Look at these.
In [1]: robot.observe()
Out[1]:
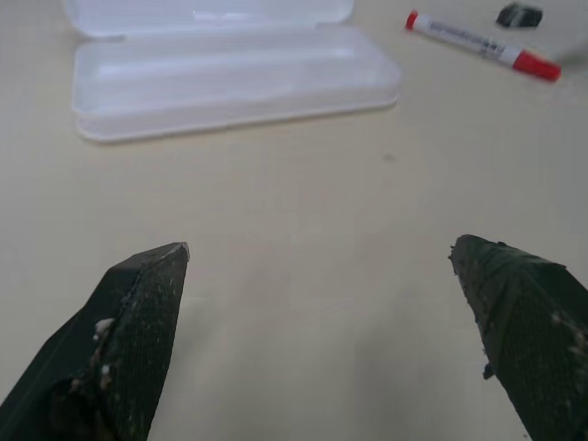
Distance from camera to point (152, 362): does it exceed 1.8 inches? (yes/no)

Yes.

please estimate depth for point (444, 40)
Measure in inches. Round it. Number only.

12

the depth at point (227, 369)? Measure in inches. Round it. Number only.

4

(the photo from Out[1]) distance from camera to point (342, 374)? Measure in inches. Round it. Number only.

5

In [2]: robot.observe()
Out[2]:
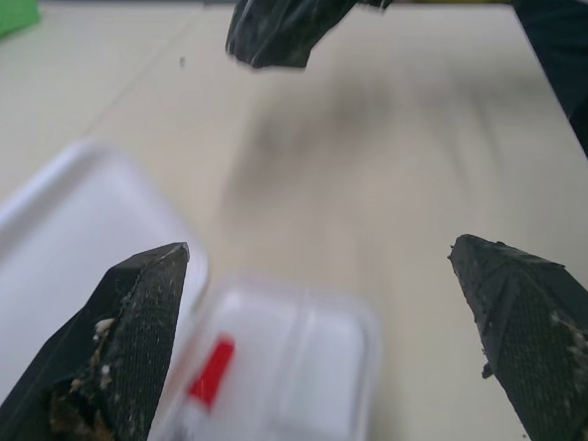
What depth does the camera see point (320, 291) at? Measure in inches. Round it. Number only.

9

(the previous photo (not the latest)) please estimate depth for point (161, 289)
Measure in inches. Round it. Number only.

3

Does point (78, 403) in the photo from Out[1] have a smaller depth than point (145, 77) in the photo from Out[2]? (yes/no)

Yes.

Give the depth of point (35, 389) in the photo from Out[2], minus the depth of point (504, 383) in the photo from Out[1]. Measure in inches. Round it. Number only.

-1

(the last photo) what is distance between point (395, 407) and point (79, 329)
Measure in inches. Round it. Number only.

6

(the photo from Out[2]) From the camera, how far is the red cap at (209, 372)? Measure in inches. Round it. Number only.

8

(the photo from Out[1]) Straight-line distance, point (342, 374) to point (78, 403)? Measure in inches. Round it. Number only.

3

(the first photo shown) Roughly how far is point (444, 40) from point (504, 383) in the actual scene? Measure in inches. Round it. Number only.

12

